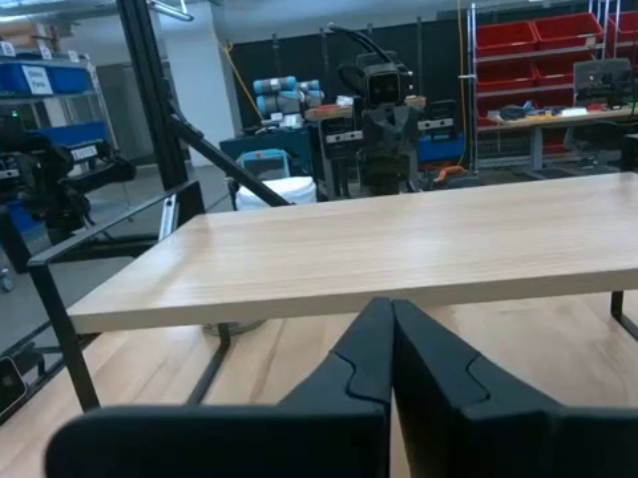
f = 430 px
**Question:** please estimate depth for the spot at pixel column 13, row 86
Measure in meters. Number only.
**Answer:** 3.165

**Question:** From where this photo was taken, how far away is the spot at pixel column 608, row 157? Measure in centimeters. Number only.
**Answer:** 318.6

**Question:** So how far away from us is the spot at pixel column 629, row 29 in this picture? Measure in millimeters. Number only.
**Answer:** 3372

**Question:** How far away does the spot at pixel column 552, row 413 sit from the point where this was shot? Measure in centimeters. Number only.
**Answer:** 3.6

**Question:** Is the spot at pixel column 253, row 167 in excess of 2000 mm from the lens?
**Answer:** yep

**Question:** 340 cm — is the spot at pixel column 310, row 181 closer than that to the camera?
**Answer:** yep

